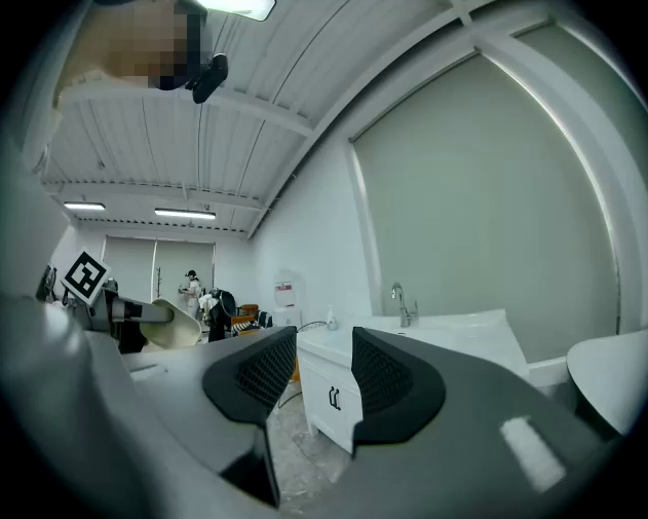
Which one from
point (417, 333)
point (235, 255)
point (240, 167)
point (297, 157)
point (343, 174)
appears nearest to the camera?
point (417, 333)

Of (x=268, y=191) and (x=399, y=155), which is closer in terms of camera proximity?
(x=399, y=155)

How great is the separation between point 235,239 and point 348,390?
4.552m

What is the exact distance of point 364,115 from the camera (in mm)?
1121

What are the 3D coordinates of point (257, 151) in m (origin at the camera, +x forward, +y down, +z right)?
(1.740, -1.458, -0.915)

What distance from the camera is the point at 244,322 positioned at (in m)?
3.037

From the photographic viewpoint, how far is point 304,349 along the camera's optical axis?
31.41 inches

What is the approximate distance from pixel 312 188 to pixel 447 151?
1.396 m

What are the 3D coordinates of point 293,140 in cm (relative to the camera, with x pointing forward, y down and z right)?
(166.4, -153.1, -40.3)

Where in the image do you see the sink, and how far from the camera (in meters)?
(448, 330), 0.557 meters

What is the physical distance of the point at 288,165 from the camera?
1882mm

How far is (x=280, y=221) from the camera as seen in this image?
8.159 feet

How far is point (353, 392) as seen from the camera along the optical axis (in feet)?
1.689

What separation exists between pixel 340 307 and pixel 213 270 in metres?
3.908

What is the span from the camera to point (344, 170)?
4.259 feet

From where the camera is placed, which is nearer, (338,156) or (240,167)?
(338,156)

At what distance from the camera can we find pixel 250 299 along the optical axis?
389.9cm

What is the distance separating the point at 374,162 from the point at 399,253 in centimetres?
85.0
